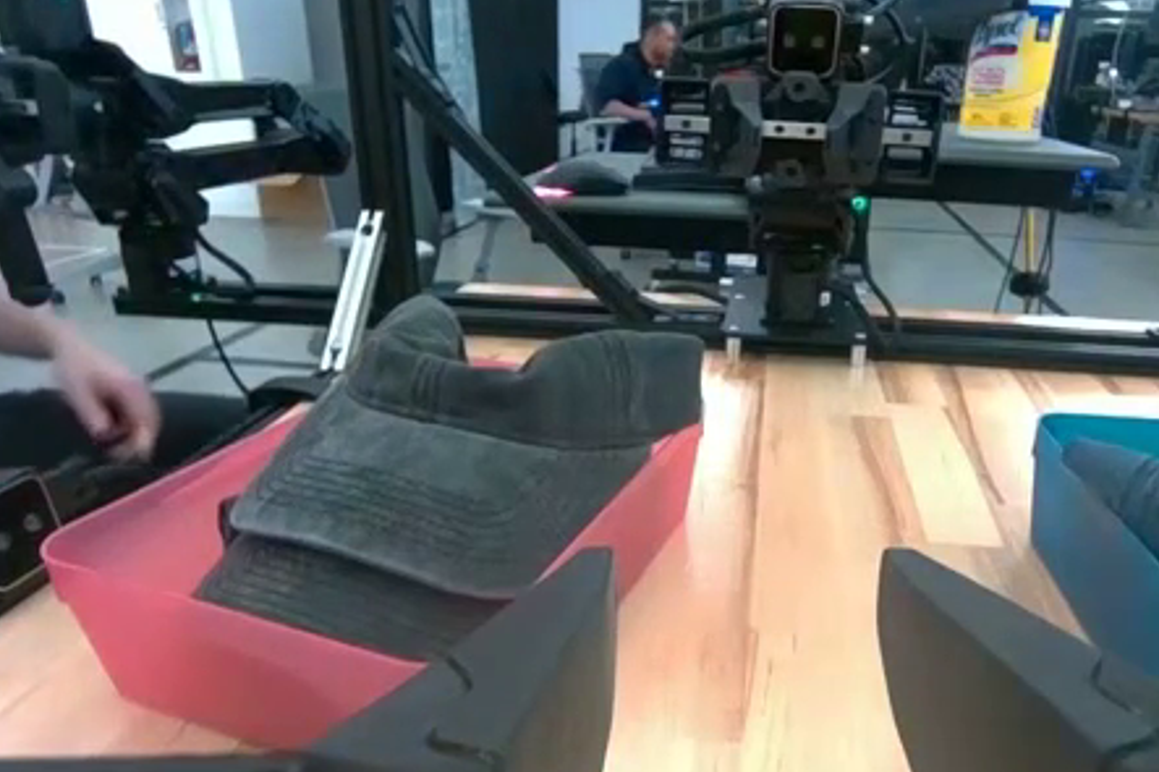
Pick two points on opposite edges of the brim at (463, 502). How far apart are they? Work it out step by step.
Physical span ≈ 12.1 cm
Edges: (270, 466), (584, 526)
Span in the image = √((584 - 270)² + (526 - 466)²) = 320 px
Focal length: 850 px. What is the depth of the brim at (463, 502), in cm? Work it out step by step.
Depth = focal length · physical span / span in the image = 850 · 12.1 / 320 = 32.1 cm
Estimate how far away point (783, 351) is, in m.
0.746
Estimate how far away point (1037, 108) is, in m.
1.092
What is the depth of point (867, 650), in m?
0.372
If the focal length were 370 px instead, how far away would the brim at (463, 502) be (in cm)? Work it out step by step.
Depth = focal length · physical span / span in the image = 370 · 12.1 / 320 = 14.0 cm
